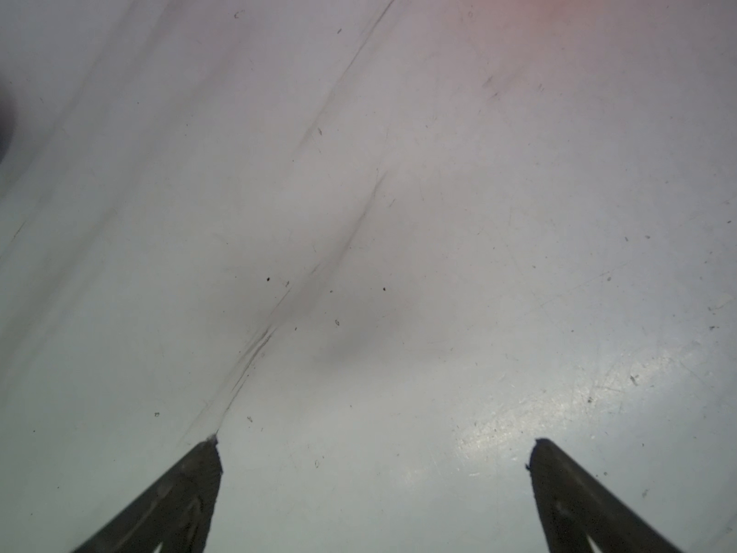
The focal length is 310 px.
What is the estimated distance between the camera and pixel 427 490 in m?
0.169

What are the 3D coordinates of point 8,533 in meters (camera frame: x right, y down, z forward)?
(-0.214, 0.142, 0.181)

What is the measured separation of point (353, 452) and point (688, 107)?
0.797ft

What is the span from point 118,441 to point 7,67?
21.3 cm

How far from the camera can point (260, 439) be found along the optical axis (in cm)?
17.3

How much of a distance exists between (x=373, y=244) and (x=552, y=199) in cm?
9.6

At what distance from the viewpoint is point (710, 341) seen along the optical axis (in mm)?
161

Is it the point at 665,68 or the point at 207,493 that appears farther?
the point at 665,68

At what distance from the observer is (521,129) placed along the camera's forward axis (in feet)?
0.539

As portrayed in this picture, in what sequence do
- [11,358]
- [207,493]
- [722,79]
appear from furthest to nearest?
[11,358] → [722,79] → [207,493]

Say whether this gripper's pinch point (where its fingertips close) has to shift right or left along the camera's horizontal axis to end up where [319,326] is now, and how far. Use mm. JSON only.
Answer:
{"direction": "left", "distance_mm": 26}

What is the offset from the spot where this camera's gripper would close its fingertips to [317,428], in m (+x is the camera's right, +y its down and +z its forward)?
(-0.027, 0.029, 0.076)

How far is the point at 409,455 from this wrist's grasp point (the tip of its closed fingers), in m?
0.088

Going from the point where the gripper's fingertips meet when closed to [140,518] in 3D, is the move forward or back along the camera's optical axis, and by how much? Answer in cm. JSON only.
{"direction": "back", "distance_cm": 2.9}

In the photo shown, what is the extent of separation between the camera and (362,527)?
17.1 cm

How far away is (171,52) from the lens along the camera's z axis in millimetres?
173

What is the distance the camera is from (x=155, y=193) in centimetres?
17.4

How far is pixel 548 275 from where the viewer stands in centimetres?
16.5

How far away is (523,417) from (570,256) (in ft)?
0.273

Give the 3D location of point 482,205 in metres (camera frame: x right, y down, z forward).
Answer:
(0.060, -0.035, 0.166)

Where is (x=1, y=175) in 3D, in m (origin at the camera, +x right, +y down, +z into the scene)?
(-0.214, -0.055, 0.178)

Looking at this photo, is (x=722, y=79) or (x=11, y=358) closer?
(x=722, y=79)

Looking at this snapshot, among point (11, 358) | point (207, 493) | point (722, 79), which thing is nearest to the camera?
point (207, 493)

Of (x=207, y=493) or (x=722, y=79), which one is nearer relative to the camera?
(x=207, y=493)

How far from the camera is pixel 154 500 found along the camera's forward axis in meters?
0.071

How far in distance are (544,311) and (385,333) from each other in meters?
0.084

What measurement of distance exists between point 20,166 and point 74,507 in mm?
189
